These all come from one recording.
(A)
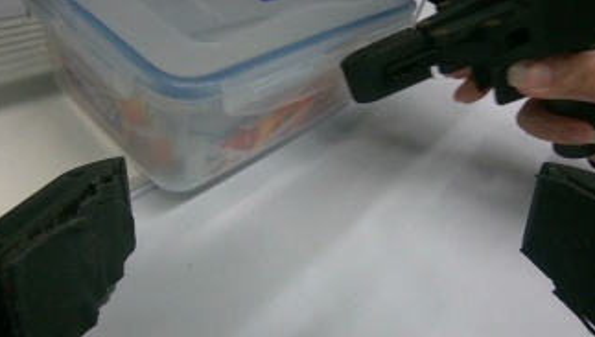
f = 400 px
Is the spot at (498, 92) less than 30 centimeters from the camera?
Yes
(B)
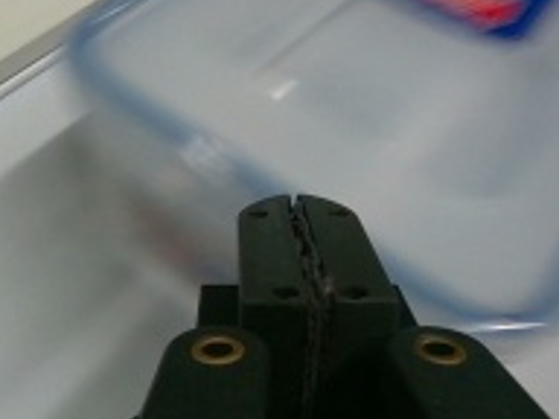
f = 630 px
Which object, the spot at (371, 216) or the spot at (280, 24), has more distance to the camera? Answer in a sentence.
Between the spot at (371, 216) and the spot at (280, 24), the greater distance from the camera belongs to the spot at (280, 24).
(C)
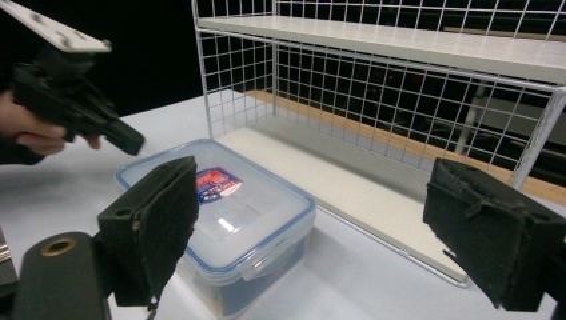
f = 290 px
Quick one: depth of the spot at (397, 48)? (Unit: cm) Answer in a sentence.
The estimated depth of the spot at (397, 48) from the camera is 23.8 centimeters.
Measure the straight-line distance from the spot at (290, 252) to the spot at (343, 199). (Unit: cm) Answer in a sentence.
Going straight from the spot at (290, 252) to the spot at (343, 199) covers 12.0 centimeters.
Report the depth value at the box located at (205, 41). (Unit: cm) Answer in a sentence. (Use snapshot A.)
In camera coordinates, the box located at (205, 41) has a depth of 16.1 centimeters.
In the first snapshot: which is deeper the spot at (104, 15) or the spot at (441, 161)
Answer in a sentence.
Checking the spot at (104, 15) against the spot at (441, 161), the farther from the camera turns out to be the spot at (441, 161).
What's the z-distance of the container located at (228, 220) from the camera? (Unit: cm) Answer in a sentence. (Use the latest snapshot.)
Seen from the camera, the container located at (228, 220) lies at a depth of 24.3 centimeters.
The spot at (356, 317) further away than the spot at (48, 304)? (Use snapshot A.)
Yes
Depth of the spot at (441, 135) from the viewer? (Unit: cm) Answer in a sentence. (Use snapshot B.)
The spot at (441, 135) has a depth from the camera of 24.7 centimeters.
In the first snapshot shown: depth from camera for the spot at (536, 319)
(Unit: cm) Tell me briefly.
The camera depth at the spot at (536, 319) is 20.2 centimeters.
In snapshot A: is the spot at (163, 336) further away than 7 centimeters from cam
Yes
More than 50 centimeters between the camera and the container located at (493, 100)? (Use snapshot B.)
No
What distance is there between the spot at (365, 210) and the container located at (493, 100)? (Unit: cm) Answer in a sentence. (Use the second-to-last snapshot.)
A straight line from the spot at (365, 210) to the container located at (493, 100) would be 8.7 centimeters long.
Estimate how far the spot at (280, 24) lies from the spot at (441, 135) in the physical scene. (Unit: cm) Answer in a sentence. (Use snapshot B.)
Measured point to point, the spot at (441, 135) and the spot at (280, 24) are 8.4 centimeters apart.
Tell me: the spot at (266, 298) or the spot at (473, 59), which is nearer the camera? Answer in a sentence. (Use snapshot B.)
The spot at (266, 298) and the spot at (473, 59) differ in depth, and the closer of them is the spot at (266, 298).
